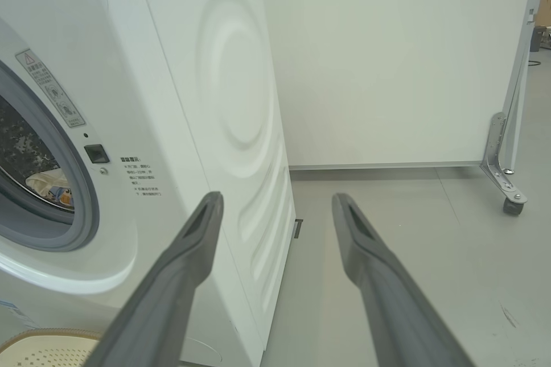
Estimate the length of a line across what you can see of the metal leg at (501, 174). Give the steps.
Actual span ≈ 23.2 cm
Edges: (490, 127), (511, 212)
Span in the image = √((511 - 490)² + (212 - 127)²) = 88 px
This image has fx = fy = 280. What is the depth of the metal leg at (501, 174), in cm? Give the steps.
Distance = focal length · actual span / span in the image = 280 · 23.2 / 88 = 73.8 cm
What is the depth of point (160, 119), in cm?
24.4
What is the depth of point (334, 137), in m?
0.845
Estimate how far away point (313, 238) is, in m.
0.754
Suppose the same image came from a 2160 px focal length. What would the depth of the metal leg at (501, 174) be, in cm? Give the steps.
Distance = focal length · actual span / span in the image = 2160 · 23.2 / 88 = 569.5 cm
